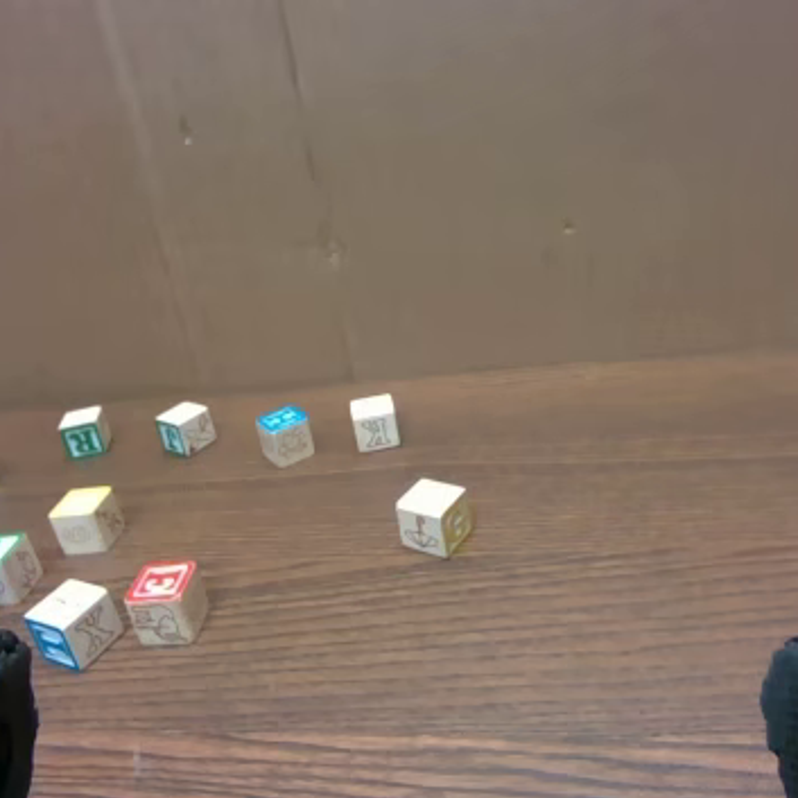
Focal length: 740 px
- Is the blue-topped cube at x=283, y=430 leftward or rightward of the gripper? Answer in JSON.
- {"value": "left"}
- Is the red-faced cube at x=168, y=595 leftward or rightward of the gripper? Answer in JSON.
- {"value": "left"}
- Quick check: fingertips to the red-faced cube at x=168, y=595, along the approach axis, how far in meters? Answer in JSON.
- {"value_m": 0.220}
